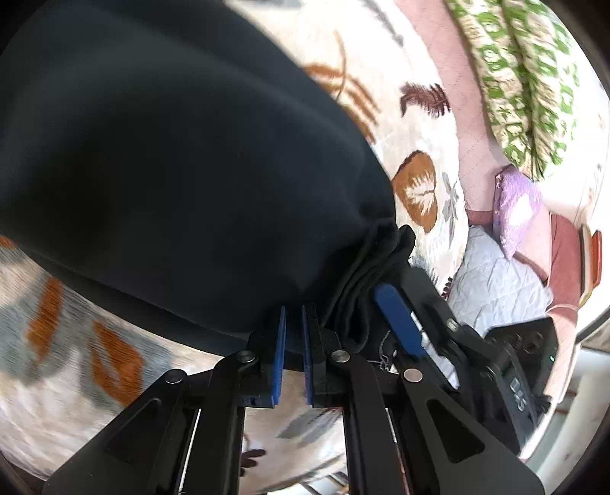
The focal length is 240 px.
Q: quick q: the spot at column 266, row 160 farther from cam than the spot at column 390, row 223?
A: No.
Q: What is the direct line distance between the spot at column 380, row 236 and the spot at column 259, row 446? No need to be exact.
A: 20 cm.
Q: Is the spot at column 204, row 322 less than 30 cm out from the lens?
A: Yes.
